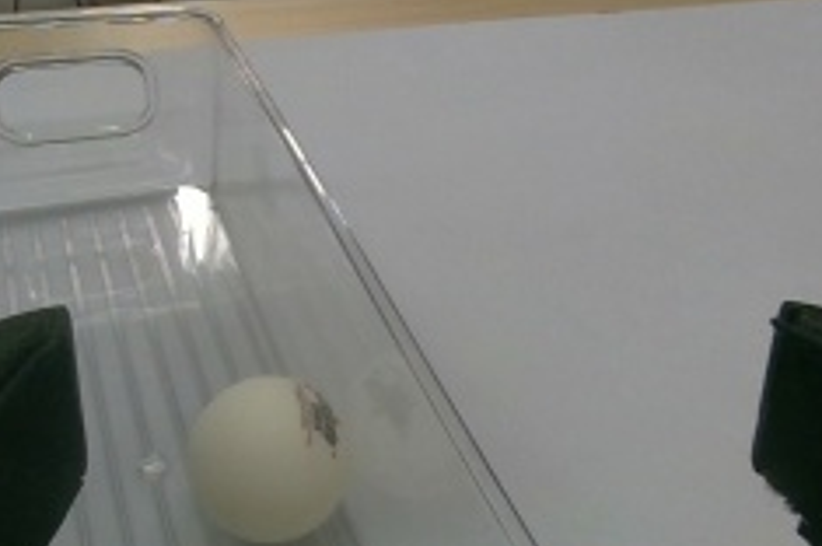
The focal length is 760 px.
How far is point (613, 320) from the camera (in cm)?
27.7
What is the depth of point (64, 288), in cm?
25.6
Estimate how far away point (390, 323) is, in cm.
16.0
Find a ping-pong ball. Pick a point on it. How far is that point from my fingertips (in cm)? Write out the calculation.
Where the fingertips would meet: at (407, 341), depth ≈ 11.4 cm
Ping-pong ball: at (267, 463), depth ≈ 17.1 cm
Forward = object depth - fingertip depth = 17.1 - 11.4 = 5.7 cm
Right of the fingertips ≈ -2.7 cm
Down from the fingertips ≈ 3.1 cm
Straight-line distance = sqrt(forward^2 + right^2 + down^2) = sqrt(5.7^2 + (-2.7)^2 + 3.1^2) = 7.0 cm
